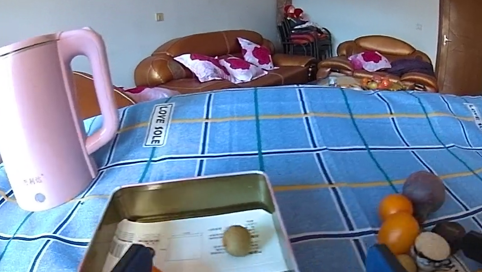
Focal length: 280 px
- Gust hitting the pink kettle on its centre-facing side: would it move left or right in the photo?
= left
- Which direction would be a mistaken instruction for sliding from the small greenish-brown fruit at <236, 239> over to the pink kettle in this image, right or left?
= right
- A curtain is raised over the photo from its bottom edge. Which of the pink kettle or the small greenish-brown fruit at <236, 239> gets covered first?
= the small greenish-brown fruit
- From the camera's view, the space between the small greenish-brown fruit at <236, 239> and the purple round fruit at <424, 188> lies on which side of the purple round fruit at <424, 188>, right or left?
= left
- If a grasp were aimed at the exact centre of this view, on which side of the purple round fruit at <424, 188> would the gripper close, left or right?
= left
